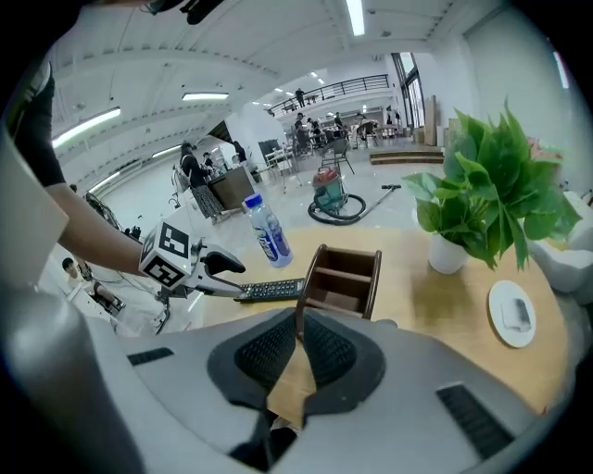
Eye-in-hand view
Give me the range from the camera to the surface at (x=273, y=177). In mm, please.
About 4234 mm.
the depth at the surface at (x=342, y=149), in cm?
Around 209.9 cm.
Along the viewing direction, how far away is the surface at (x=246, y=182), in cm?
Close to 233.3 cm.
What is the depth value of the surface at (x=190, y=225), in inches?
The surface at (x=190, y=225) sits about 109.2 in away.
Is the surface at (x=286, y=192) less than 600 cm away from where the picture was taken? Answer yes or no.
yes
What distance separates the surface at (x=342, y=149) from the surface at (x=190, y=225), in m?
Estimated: 3.531 m.
